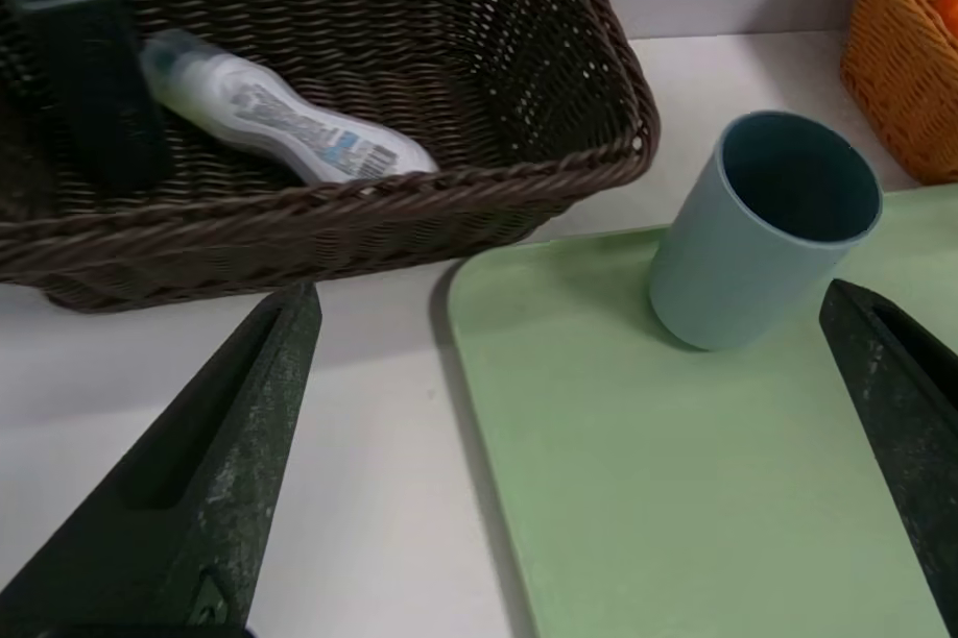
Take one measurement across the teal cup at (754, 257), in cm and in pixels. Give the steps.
Actual size ~ 11.6 cm
Edges: (704, 348), (827, 128)
Size in the image = sqrt((827 - 704)**2 + (348 - 128)**2) = 252 px
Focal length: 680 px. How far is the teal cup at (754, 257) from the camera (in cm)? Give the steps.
Depth = focal length * actual size / size in the image = 680 * 11.6 / 252 = 31.3 cm
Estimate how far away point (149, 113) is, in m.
0.298
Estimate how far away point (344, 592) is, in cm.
27.1
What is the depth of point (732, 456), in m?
0.325
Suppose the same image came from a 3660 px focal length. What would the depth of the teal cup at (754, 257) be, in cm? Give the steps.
Depth = focal length * actual size / size in the image = 3660 * 11.6 / 252 = 168.5 cm
